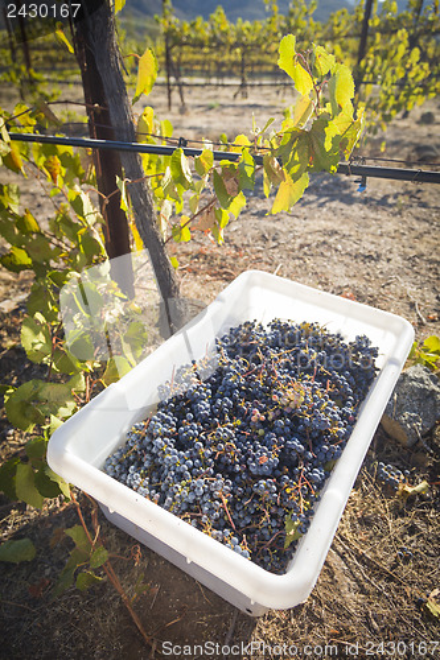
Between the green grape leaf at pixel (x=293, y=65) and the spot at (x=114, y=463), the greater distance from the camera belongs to the spot at (x=114, y=463).
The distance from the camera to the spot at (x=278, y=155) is 72.1 centimeters.
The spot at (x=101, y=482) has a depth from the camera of 73.0 centimeters.
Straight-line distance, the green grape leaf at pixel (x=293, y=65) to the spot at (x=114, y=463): 69.2 centimeters.
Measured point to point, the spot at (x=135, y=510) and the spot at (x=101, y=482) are 7.0 centimeters apart.
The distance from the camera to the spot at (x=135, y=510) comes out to 70.6 centimeters.
